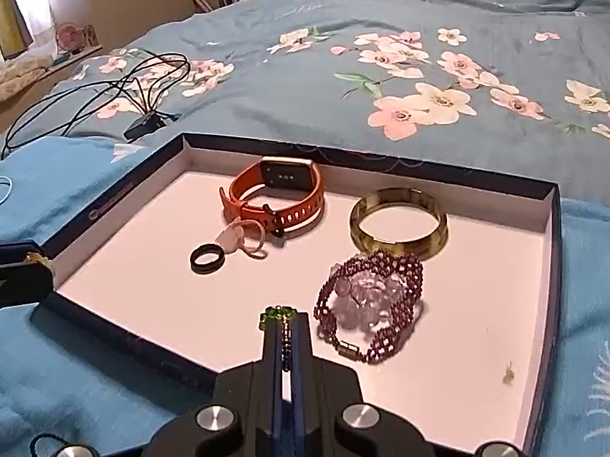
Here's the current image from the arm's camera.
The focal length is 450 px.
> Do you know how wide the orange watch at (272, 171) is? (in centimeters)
7.1 cm or so.
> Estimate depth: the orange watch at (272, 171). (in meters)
Maybe 0.329 m.
